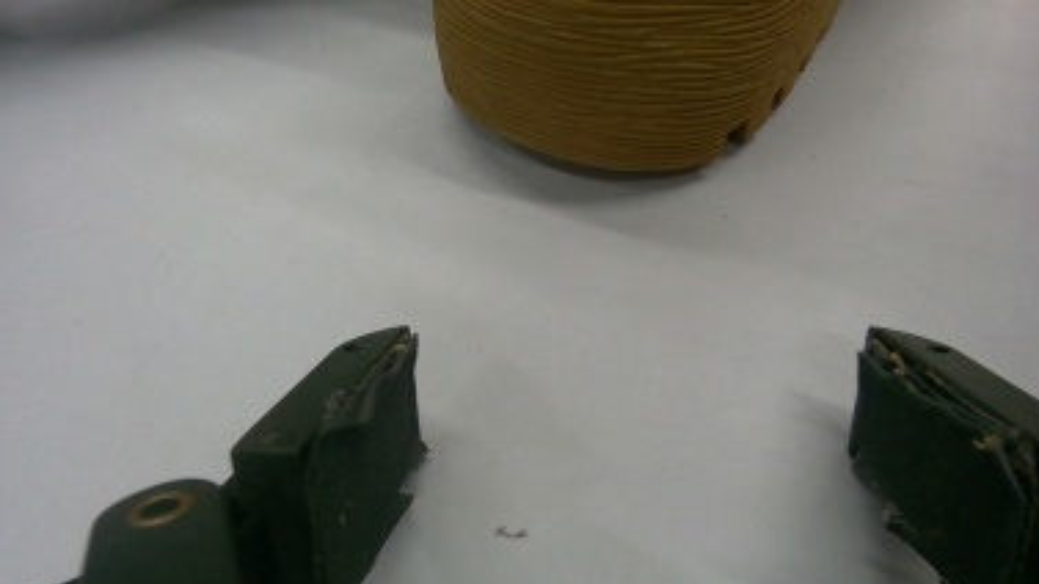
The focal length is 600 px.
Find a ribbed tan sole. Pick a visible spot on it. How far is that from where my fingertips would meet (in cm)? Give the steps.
Where the fingertips would meet: pixel (630, 364), depth ≈ 11.2 cm
Ribbed tan sole: pixel (618, 84), depth ≈ 11.8 cm
Ahead = object depth − fingertip depth = 11.8 − 11.2 = 0.6 cm
Right of the fingertips ≈ -0.2 cm
Down from the fingertips ≈ -5.5 cm
Total distance = √(ahead² + right² + down²) = √(0.6² + (-0.2)² + (-5.5)²) = 5.5 cm
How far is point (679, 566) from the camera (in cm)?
9.3
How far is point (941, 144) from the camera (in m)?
0.149
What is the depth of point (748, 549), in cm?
9.5
